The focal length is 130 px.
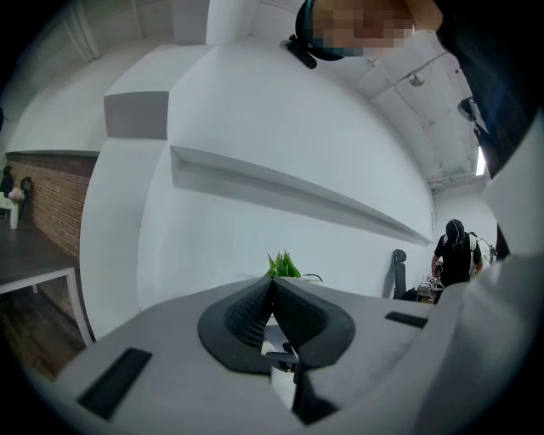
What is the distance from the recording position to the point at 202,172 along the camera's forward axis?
622mm

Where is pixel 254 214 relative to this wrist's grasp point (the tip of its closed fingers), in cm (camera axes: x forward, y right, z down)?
(57.9, -10.2, -5.9)

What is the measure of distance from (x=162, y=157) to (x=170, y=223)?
0.32 meters

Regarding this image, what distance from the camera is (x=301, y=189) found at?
2.481ft

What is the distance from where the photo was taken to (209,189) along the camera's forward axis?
0.63 meters

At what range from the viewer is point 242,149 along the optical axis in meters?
0.52

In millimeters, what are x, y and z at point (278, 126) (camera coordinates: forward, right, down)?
(596, 34, -472)

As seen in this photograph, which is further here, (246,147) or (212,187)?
(212,187)

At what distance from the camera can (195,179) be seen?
60.7 cm

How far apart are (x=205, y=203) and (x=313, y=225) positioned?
648 mm

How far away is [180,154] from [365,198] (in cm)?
111.6

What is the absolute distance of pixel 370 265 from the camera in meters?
0.96

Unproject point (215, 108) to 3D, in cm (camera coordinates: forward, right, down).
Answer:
(49.7, -28.0, -53.5)

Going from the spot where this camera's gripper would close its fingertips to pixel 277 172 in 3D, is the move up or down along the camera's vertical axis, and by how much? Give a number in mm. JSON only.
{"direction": "up", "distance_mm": 258}

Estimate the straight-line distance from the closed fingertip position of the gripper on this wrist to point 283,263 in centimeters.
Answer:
26.0

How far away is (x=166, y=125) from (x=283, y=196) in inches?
26.68

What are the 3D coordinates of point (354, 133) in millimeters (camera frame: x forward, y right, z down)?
(822, 659, -657)

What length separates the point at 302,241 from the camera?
0.76 meters

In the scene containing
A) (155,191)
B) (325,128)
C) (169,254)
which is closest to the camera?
(155,191)

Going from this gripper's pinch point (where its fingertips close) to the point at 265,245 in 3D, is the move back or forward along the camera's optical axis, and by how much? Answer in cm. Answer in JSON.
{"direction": "forward", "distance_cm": 58.0}

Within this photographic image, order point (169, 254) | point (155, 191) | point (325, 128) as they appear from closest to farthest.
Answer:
point (155, 191) → point (169, 254) → point (325, 128)

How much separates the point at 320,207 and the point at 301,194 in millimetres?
165

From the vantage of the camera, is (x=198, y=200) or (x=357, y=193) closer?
(x=198, y=200)

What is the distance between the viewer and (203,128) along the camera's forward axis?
0.47m

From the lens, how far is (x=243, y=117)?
21.21 inches

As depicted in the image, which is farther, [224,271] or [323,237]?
[323,237]

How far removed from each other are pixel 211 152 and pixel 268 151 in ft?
0.83
